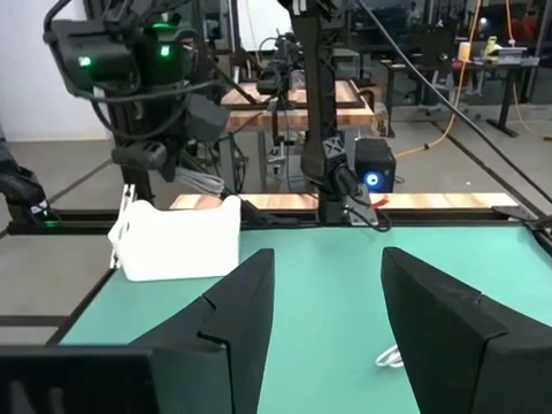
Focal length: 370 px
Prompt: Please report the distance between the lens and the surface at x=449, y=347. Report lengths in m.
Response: ~0.069 m

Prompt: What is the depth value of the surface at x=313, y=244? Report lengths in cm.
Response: ~65.2 cm

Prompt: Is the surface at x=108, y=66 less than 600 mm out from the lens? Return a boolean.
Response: True

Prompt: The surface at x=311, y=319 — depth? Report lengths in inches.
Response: ~19.6 in

